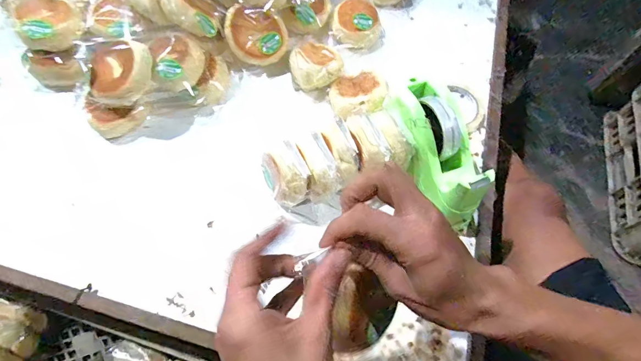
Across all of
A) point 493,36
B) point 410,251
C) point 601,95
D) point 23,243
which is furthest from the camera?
point 601,95

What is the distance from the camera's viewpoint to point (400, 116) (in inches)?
18.26

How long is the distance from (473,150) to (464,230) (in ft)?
0.45

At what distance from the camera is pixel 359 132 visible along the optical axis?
448 millimetres

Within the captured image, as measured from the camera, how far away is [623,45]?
31.99 inches

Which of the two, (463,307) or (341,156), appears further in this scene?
(341,156)

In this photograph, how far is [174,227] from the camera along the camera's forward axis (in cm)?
50.7

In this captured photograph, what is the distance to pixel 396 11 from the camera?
66.7 cm

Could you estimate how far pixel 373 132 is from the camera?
44.6cm

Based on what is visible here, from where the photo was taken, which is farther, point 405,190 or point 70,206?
point 70,206

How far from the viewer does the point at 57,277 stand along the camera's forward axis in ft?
1.43

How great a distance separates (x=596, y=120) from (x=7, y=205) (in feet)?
4.12

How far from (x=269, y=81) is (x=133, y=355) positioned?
1.608 feet

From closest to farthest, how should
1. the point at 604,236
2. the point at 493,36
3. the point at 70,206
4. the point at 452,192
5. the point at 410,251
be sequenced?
the point at 410,251 → the point at 452,192 → the point at 70,206 → the point at 493,36 → the point at 604,236

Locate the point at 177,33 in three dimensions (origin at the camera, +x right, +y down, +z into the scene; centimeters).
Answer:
(-21.6, -22.2, 52.8)

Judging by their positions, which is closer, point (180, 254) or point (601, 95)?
point (180, 254)

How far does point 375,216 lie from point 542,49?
1014 mm

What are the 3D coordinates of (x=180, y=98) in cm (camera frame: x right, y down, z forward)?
(-21.0, -12.2, 52.2)

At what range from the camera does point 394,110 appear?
469 mm

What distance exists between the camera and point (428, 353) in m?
0.43

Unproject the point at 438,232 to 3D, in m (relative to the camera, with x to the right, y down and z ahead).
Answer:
(0.077, 0.034, 0.225)

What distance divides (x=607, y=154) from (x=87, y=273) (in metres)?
1.09

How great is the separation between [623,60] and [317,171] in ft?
2.82
